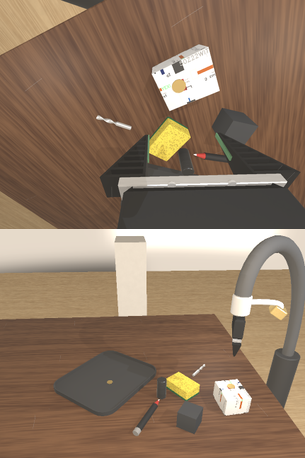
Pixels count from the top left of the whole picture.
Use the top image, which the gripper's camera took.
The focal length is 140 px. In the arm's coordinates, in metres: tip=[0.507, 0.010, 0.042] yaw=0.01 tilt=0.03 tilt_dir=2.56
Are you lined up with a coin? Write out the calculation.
Coin: at (178, 86)
Where the gripper would land: (170, 91)
Error right in the picture ≈ 0.012 m
Error up in the picture ≈ 0.010 m
Picture right, in the arm's axes = (cos(yaw), sin(yaw)) = (cos(0.01), sin(0.01)) = (1.000, 0.010)
Picture up, in the arm's axes = (-sin(yaw), cos(yaw)) = (-0.010, 1.000)
Move = error right · picture right + error up · picture up = 0.012 · (1.000, 0.010) + 0.010 · (-0.010, 1.000) = (0.012, 0.010) m
Target = tip + move = (0.507, 0.010) + (0.012, 0.010) = (0.519, 0.020) m
Length of the move = √(0.012² + 0.010²) = 0.016 m
Lined up (within 0.02 m)? 0.016 < 0.02, so yes
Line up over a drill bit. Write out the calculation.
Drill bit: at (116, 123)
Where the gripper would land: (170, 91)
Error right in the picture ≈ -0.116 m
Error up in the picture ≈ -0.092 m
Picture right, in the arm's axes = (cos(yaw), sin(yaw)) = (cos(0.01), sin(0.01)) = (1.000, 0.010)
Picture up, in the arm's axes = (-sin(yaw), cos(yaw)) = (-0.010, 1.000)
Move = error right · picture right + error up · picture up = -0.116 · (1.000, 0.010) + (-0.092) · (-0.010, 1.000) = (-0.115, -0.093) m
Target = tip + move = (0.507, 0.010) + (-0.115, -0.093) = (0.392, -0.083) m
Length of the move = √((-0.115)² + (-0.093)²) = 0.148 m
Lined up already (within 0.02 m)? 0.148 ≥ 0.02, so no
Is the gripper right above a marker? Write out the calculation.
Marker: at (212, 157)
Where the gripper would land: (170, 91)
Error right in the picture ≈ 0.116 m
Error up in the picture ≈ -0.196 m
Picture right, in the arm's axes = (cos(yaw), sin(yaw)) = (cos(0.01), sin(0.01)) = (1.000, 0.010)
Picture up, in the arm's axes = (-sin(yaw), cos(yaw)) = (-0.010, 1.000)
Move = error right · picture right + error up · picture up = 0.116 · (1.000, 0.010) + (-0.196) · (-0.010, 1.000) = (0.118, -0.195) m
Target = tip + move = (0.507, 0.010) + (0.118, -0.195) = (0.625, -0.185) m
Length of the move = √(0.118² + (-0.195)²) = 0.228 m
Lined up (within 0.02 m)? 0.228 ≥ 0.02, so no
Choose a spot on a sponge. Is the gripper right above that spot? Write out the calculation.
Sponge: at (168, 138)
Where the gripper would land: (170, 91)
Error right in the picture ≈ 0.000 m
Error up in the picture ≈ -0.117 m
Picture right, in the arm's axes = (cos(yaw), sin(yaw)) = (cos(0.01), sin(0.01)) = (1.000, 0.010)
Picture up, in the arm's axes = (-sin(yaw), cos(yaw)) = (-0.010, 1.000)
Move = error right · picture right + error up · picture up = 0.000 · (1.000, 0.010) + (-0.117) · (-0.010, 1.000) = (0.001, -0.117) m
Target = tip + move = (0.507, 0.010) + (0.001, -0.117) = (0.508, -0.107) m
Length of the move = √(0.001² + (-0.117)²) = 0.117 m
Lined up (within 0.02 m)? 0.117 ≥ 0.02, so no
